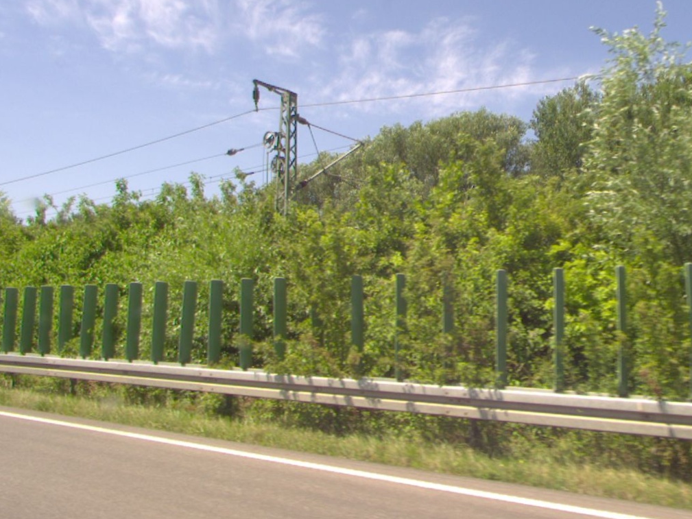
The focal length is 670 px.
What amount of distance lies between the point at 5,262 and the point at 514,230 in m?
15.6

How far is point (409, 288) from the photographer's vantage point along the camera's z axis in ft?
25.8

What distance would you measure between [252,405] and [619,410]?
17.7 feet

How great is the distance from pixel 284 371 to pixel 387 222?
4.05m

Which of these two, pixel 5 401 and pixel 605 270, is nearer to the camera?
pixel 605 270

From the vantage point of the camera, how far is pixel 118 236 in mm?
17710

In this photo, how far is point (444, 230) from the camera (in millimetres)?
10966

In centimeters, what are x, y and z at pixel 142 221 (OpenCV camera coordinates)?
(-483, -86, 1741)

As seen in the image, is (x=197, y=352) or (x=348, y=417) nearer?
(x=348, y=417)

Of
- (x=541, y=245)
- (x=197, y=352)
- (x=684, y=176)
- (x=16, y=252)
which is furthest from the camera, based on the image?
(x=16, y=252)

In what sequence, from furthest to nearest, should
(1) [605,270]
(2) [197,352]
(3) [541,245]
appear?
(2) [197,352] > (3) [541,245] > (1) [605,270]

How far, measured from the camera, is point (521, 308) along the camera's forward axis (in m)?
9.44

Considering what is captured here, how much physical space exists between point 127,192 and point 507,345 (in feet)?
42.9

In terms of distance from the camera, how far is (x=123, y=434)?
8.61 m

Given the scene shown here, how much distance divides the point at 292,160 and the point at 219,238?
10.1 meters

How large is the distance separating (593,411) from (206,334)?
318 inches

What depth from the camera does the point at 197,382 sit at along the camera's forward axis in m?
9.59

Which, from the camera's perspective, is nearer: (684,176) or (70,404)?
(684,176)

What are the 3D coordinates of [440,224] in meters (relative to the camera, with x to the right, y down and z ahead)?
(1.56, -0.56, 10.96)

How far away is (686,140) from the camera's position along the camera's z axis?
8.07 meters

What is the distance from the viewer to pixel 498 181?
435 inches

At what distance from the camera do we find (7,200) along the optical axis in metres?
28.3

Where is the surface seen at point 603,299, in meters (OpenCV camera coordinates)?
(3.63, 0.53, 9.09)
